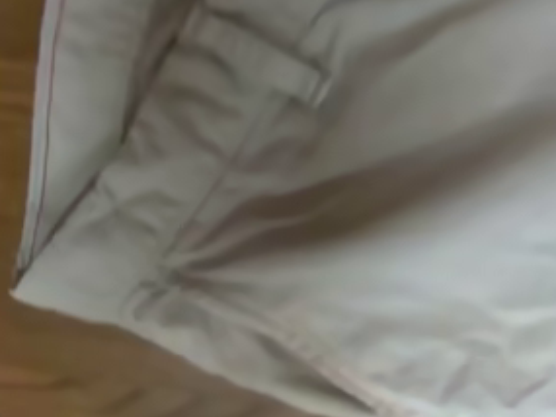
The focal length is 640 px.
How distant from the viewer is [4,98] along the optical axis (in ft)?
0.856

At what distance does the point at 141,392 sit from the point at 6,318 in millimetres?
76

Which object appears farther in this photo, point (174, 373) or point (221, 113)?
point (174, 373)

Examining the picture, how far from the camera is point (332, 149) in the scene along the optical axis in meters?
0.249

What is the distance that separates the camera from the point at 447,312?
0.276m

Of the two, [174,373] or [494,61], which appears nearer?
[494,61]

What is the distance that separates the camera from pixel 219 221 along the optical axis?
27.2 centimetres

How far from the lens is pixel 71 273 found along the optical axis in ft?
0.973

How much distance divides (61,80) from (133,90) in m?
0.029

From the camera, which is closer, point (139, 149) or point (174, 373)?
point (139, 149)

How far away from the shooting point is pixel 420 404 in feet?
0.970

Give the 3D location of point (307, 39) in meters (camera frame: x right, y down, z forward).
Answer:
(0.011, -0.061, 0.232)

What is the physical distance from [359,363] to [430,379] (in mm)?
34

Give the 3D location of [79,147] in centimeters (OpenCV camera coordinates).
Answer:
(-8.2, -2.5, 26.6)

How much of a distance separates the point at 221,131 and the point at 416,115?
0.076 m

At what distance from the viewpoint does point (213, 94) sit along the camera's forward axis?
247 mm

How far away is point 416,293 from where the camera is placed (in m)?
0.274

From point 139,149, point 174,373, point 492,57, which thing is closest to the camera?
point 492,57

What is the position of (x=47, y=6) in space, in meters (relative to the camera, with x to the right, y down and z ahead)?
(-0.085, -0.075, 0.241)

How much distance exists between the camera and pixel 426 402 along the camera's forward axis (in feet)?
0.970

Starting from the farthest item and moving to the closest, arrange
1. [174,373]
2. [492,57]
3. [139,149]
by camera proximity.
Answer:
[174,373] → [139,149] → [492,57]

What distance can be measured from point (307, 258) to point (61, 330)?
0.429 feet

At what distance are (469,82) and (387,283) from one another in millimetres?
93
